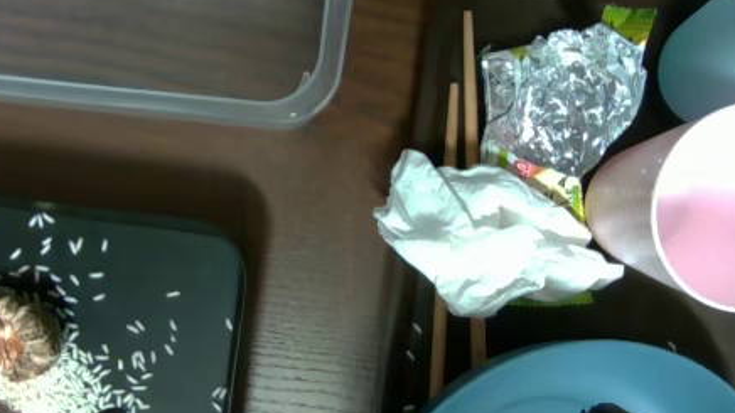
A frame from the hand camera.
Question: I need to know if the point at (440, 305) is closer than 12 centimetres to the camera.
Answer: No

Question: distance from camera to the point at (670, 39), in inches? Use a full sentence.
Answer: Along the camera's viewing axis, the point at (670, 39) is 10.8 inches out.

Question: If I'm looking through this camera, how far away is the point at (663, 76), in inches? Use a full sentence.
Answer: The depth of the point at (663, 76) is 10.8 inches.

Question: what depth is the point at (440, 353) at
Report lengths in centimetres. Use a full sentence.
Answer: From the viewpoint of this photo, the point at (440, 353) is 27.4 centimetres away.

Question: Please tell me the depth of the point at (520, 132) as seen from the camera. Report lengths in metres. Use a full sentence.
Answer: The camera sees the point at (520, 132) at a depth of 0.260 metres.

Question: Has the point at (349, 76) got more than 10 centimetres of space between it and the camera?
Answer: Yes

